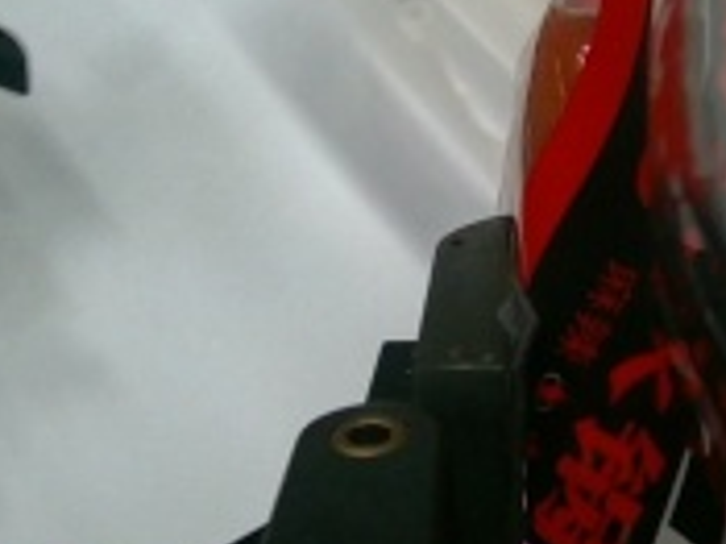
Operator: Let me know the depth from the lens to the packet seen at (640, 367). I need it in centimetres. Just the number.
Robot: 8.2
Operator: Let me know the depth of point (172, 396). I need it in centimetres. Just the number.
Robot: 28.2
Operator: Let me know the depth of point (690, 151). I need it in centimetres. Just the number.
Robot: 8.3
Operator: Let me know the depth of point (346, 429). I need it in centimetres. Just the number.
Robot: 7.5
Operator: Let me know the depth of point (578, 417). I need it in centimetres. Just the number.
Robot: 8.5
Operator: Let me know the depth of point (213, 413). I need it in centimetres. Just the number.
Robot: 27.5
